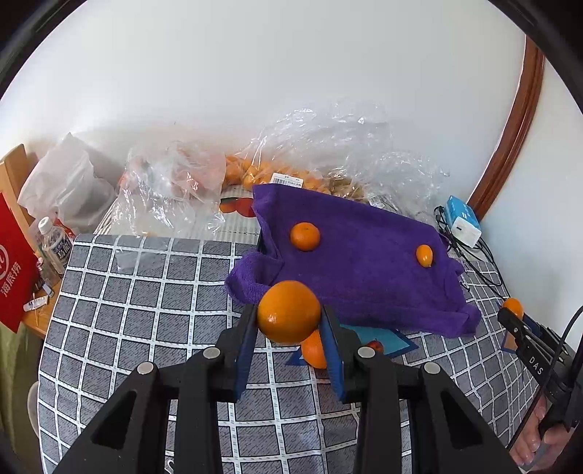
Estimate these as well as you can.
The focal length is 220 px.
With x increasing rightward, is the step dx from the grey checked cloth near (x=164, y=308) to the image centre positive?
yes
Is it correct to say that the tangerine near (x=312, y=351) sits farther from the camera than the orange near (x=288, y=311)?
yes
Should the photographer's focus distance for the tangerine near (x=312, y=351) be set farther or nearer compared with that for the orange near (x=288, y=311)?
farther
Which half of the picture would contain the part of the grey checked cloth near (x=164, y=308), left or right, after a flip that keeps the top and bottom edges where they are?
right
